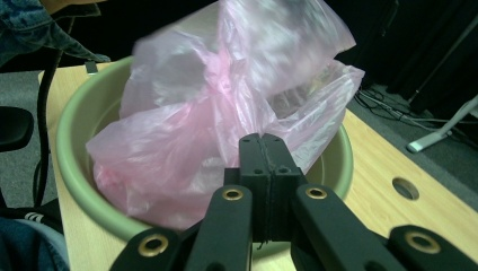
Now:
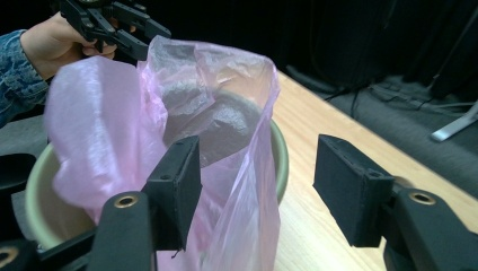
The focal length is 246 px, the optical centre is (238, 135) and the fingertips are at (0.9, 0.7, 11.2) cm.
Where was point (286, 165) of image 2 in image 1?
[350, 151]
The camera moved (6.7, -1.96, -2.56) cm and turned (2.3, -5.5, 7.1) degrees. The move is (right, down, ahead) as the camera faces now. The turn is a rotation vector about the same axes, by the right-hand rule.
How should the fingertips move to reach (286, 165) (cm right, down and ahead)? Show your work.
Same point in image 1: (350, 151)
Lens distortion: small
With the camera's turn undone = (350, 151) rotated by (-2.3, 5.5, -7.1) degrees = (382, 146)
Disparity in x = 382 − 286 = 96 px
Pixels from centre = 382 − 238 = 144 px
Depth = (focal length × move right − pixels from centre × move ahead) / disparity = (246 × 6.7 − 144 × (-2.56)) / 96 = (1648.2 − (-368.64)) / 96 = 2016.84 / 96 = 21.0 cm
Right of the camera = (x − centre x) × depth / focal length = (286 − 238) × 21.0 / 246 = 4.1 cm
Down from the camera = (y − centre y) × depth / focal length = (165 − 135) × 21.0 / 246 = 2.6 cm
From the fingertips = (right, down, depth) − fingertips = (4.1, 2.6, 21.0) − (0.9, 0.7, 11.2) = (3.2, 1.9, 9.8) cm
Between the fingers? no
